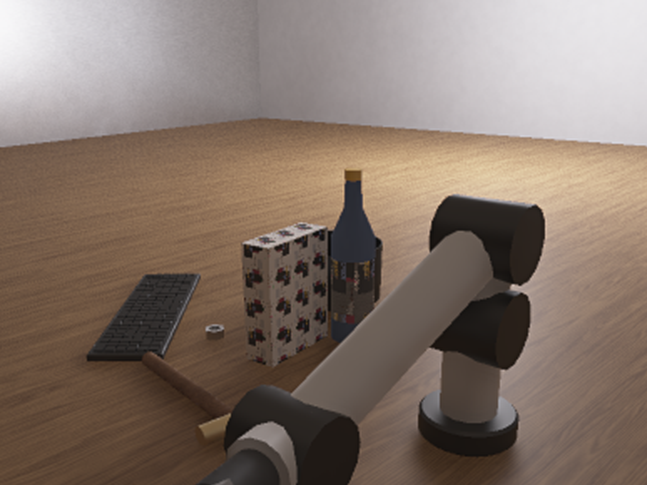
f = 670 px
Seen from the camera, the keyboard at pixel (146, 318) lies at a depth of 125.4 centimetres.
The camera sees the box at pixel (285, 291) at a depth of 108.8 centimetres.
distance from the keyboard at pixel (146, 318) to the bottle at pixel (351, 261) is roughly 41.5 centimetres
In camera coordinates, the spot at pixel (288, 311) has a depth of 110.3 centimetres.
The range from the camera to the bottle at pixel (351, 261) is 113.8 centimetres.
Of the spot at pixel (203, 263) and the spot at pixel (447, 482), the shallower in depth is the spot at pixel (447, 482).
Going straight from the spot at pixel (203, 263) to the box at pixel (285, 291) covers 60.8 centimetres.
